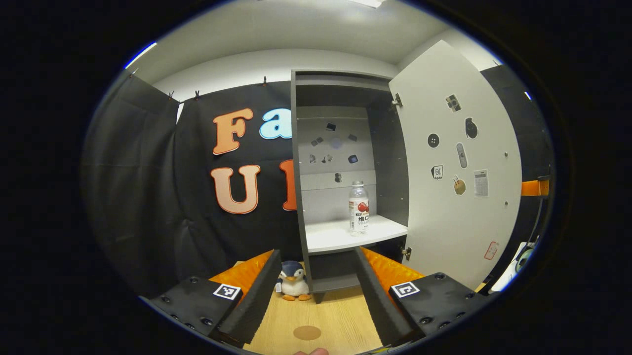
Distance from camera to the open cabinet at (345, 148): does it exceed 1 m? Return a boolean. False
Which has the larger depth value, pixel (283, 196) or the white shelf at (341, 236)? Pixel (283, 196), I'd say.
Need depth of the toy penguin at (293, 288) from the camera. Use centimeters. About 46.8 cm from the camera.
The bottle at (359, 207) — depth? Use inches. Looks like 18.4 in.
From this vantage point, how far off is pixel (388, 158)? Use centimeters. Approximately 59.2 cm.
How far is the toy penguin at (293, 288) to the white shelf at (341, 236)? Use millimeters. I'd say 318 mm.
